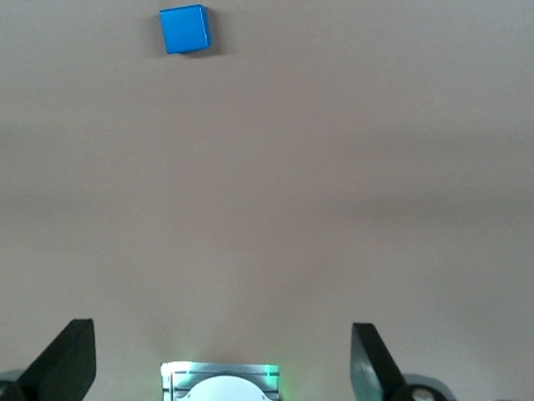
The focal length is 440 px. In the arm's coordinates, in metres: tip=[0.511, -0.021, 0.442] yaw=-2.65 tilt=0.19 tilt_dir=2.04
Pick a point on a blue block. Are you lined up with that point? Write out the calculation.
Blue block: at (184, 24)
Where the gripper would land: (246, 119)
Gap right in the picture ~ -0.068 m
Gap up in the picture ~ 0.120 m
Picture right, in the arm's axes = (cos(yaw), sin(yaw)) = (cos(-2.65), sin(-2.65)) = (-0.882, -0.472)
Picture up, in the arm's axes = (-sin(yaw), cos(yaw)) = (0.472, -0.882)
Move = gap right * picture right + gap up * picture up = -0.068 * (-0.882, -0.472) + 0.120 * (0.472, -0.882) = (0.117, -0.074) m
Goal = tip + move = (0.511, -0.021) + (0.117, -0.074) = (0.628, -0.095) m
Length of the move = sqrt(0.117**2 + (-0.074)**2) = 0.138 m
Lined up (within 0.02 m)? 0.138 >= 0.02, so no
